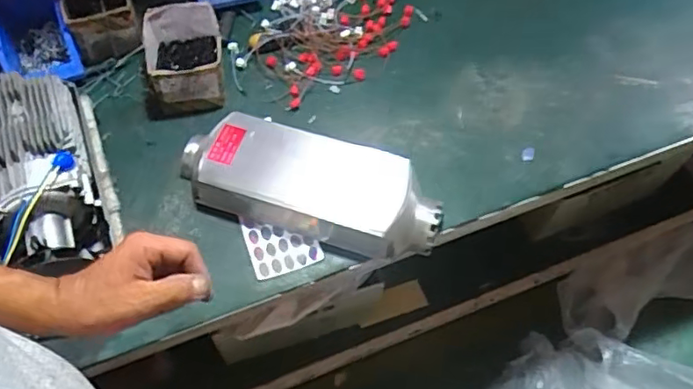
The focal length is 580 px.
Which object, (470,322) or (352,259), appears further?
(470,322)

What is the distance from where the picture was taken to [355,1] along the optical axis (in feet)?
3.491

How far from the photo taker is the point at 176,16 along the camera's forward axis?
95.3 cm

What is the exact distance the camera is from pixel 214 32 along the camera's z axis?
961mm

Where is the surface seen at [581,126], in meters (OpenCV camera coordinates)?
(0.368, -0.107, 0.939)

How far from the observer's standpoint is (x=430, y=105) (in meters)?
0.949

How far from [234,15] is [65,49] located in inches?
11.65

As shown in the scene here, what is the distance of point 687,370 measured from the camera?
134.7cm

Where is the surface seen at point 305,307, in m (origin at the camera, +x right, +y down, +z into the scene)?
(-0.071, 0.192, 0.988)

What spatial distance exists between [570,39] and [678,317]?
91.5cm

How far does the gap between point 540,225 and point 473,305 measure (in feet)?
0.909

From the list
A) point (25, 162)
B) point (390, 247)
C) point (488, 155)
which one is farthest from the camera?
point (488, 155)

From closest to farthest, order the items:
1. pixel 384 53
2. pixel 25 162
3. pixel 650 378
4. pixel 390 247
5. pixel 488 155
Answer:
pixel 25 162, pixel 390 247, pixel 488 155, pixel 384 53, pixel 650 378

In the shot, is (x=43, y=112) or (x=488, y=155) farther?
(x=488, y=155)

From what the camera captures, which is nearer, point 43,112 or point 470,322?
point 43,112

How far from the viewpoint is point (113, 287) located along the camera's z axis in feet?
1.542

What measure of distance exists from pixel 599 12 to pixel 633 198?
65.9 cm

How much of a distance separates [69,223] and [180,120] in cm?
26.6

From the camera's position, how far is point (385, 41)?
1005mm

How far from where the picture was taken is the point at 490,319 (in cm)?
146.5

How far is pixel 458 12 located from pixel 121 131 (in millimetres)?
626

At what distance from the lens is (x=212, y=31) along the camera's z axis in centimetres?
96.2

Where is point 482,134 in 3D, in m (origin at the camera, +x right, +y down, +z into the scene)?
(0.213, -0.094, 0.931)
